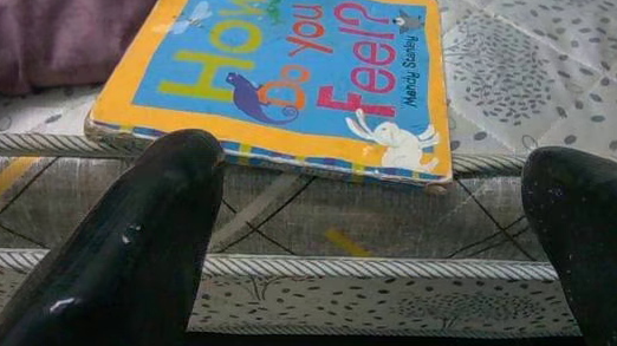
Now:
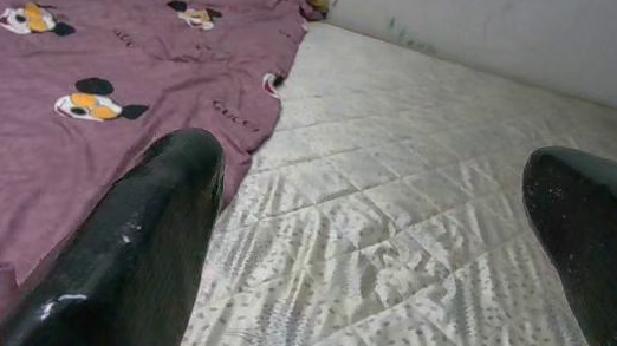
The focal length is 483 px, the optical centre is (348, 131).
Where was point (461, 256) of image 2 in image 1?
out of view
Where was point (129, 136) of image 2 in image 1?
out of view
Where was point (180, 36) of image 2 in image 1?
out of view
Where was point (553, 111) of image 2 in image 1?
out of view
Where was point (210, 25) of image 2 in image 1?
out of view
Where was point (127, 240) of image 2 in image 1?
on the gripper
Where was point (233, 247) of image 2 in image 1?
out of view
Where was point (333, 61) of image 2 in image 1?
out of view
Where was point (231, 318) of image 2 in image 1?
out of view
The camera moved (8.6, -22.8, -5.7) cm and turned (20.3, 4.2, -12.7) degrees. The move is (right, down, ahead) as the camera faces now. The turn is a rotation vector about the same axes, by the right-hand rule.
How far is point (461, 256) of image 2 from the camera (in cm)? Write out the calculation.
Same point in image 1: out of view, so can't triangulate
Depth: about 70.8 cm
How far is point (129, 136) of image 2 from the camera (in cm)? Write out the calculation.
Same point in image 1: out of view, so can't triangulate
Depth: about 69.4 cm
